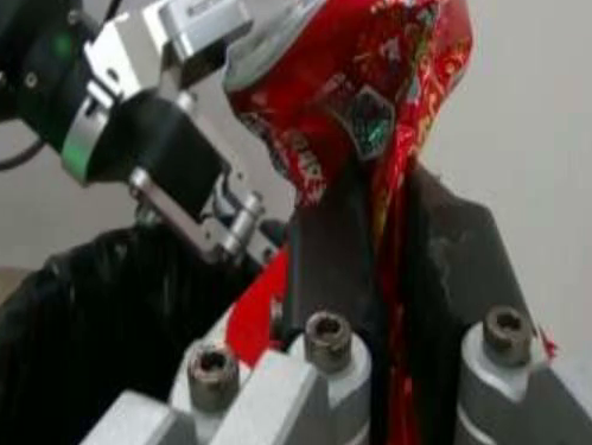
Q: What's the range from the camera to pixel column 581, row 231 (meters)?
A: 0.488
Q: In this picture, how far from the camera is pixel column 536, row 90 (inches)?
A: 21.6
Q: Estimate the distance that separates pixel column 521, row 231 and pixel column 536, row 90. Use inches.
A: 4.1
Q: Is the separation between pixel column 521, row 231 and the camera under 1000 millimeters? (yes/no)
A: yes
